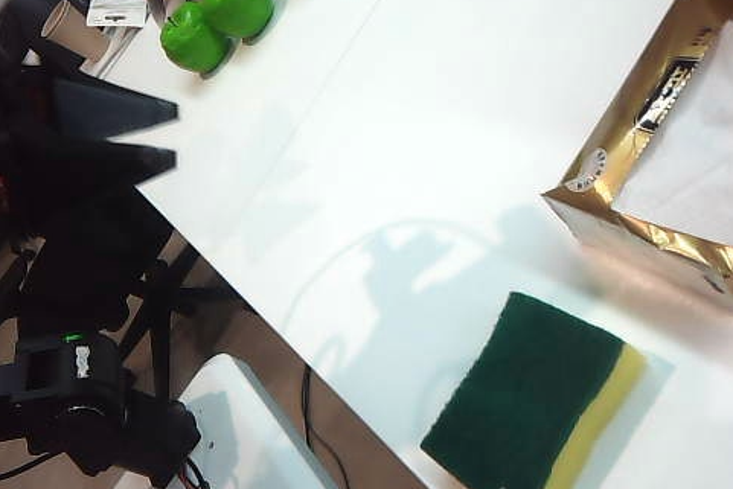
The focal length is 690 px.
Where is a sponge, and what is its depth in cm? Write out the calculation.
Location: (518, 428)
Opposite edges: (470, 371), (593, 444)
Span in pixels = √((593 − 470)² + (444 − 371)²) = 143 px
Real span ≈ 6.9 cm
Distance = focal length × real span / span in pixels = 690 × 6.9 / 143 = 33.3 cm
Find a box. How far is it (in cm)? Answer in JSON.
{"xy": [721, 271], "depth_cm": 28.8}
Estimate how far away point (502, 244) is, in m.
0.436
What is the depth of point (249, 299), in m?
0.608
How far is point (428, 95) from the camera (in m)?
0.552
